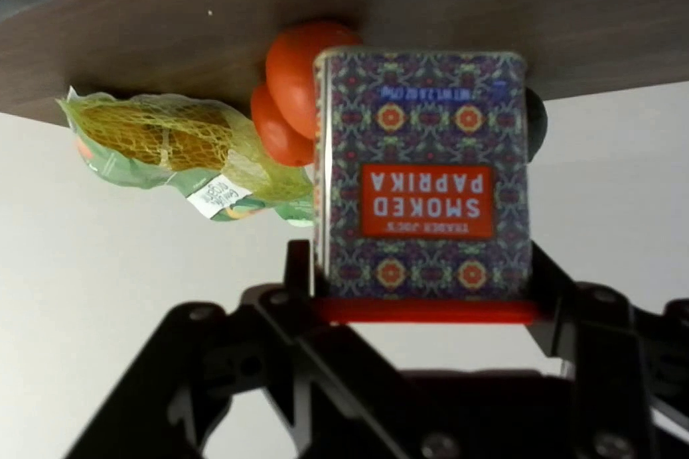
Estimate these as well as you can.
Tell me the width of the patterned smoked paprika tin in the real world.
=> I'd put it at 6.1cm.
